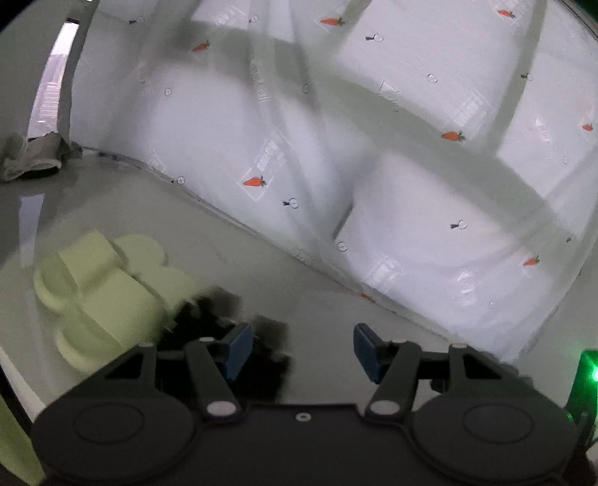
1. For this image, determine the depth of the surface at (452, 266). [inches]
28.7in
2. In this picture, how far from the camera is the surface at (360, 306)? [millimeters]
671mm
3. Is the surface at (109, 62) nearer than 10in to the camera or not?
nope
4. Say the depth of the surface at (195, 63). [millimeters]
642mm
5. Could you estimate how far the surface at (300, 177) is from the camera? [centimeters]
72.3cm
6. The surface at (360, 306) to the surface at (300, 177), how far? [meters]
0.368m
